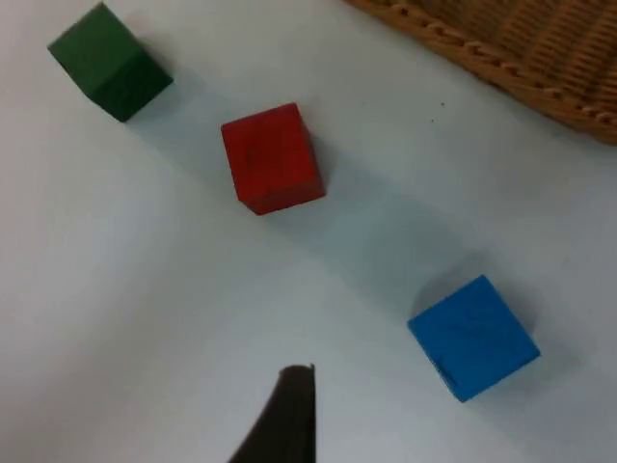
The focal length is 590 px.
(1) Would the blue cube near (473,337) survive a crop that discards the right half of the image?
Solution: no
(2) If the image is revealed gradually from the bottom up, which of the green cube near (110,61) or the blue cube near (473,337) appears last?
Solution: the green cube
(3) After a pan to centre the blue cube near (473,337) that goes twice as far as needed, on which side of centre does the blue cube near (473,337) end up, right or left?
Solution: left
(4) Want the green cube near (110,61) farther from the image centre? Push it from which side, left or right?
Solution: right
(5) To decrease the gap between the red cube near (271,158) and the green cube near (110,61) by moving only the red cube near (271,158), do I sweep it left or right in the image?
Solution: left
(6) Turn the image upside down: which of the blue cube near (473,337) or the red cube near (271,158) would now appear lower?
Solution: the red cube
